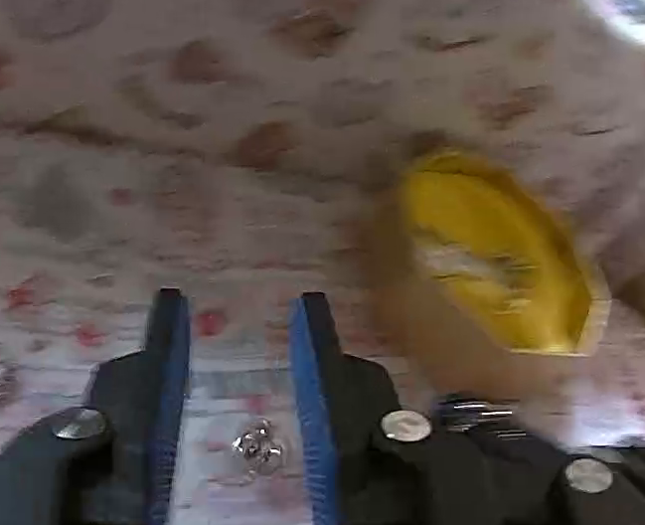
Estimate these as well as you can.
Guess how far pixel <594, 213> is from the lens.
Answer:
0.423 metres
Pick the nearer of pixel <93, 102> and pixel <324, 391>.
Answer:
pixel <324, 391>
At what distance from the camera does pixel <588, 30> appear?
Answer:
0.260 metres
